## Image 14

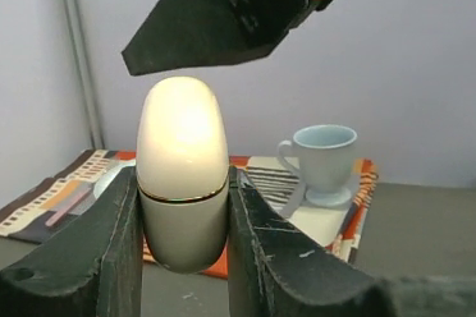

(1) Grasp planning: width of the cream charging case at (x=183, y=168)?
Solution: 2cm
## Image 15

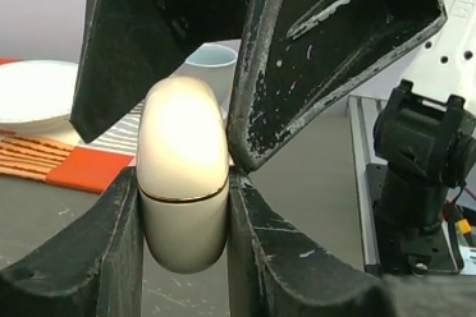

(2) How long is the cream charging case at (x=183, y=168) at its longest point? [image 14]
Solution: 5cm
